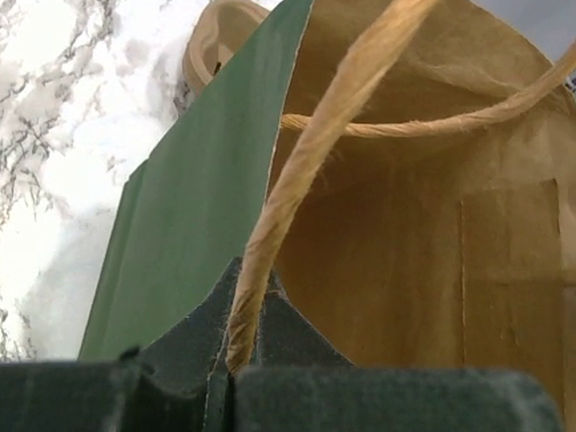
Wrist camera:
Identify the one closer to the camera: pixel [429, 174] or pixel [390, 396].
pixel [390, 396]

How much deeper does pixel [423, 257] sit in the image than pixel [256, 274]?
12.8 centimetres

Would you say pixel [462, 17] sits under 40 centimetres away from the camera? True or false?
true

